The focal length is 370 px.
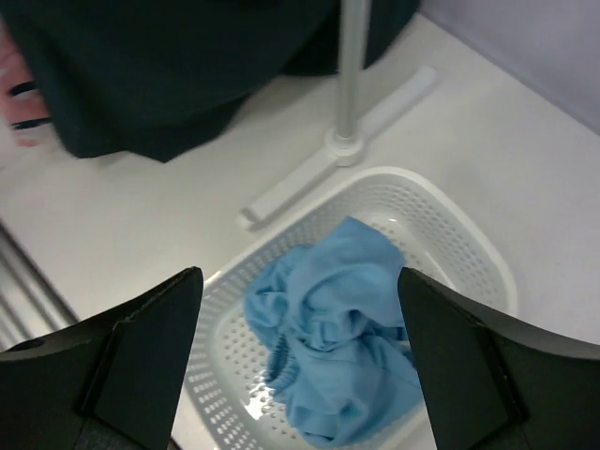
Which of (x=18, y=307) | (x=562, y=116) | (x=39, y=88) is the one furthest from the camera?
(x=562, y=116)

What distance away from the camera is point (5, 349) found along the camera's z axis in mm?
453

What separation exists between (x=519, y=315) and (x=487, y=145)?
24.2 cm

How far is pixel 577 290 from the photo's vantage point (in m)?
0.47

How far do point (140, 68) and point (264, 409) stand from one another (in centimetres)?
39.5

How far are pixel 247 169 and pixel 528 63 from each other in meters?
0.47

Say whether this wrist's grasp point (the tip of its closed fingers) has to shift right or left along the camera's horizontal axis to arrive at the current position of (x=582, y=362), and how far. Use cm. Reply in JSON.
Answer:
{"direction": "right", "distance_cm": 4.2}

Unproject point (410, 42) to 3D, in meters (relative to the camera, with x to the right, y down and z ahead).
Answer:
(0.173, -0.303, 0.593)

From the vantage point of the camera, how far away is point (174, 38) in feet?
1.18

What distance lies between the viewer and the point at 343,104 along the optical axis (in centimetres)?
43.0

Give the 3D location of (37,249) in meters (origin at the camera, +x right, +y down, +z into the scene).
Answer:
(-0.362, 0.028, 0.494)

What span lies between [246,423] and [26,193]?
0.44 m

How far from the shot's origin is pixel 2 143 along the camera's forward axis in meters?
0.55

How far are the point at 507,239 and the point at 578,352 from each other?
1.576 ft

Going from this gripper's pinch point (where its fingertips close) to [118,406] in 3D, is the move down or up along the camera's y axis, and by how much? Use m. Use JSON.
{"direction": "down", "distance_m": 0.021}

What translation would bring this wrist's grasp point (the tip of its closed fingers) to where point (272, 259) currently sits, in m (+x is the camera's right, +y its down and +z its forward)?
(-0.035, 0.016, 0.287)

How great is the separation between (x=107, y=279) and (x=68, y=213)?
4.63 inches

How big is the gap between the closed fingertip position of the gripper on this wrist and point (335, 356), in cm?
20.8

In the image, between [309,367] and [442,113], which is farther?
[442,113]

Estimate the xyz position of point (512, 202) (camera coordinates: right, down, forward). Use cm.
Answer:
(28.9, -3.7, 50.4)

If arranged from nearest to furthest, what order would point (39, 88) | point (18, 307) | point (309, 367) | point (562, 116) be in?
point (309, 367) → point (39, 88) → point (18, 307) → point (562, 116)

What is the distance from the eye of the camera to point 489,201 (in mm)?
505

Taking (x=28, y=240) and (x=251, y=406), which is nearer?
(x=251, y=406)

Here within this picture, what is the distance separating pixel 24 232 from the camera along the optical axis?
503 millimetres

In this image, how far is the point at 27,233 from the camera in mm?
501

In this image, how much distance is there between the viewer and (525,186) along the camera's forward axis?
51.2 cm

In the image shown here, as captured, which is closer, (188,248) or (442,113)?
(188,248)
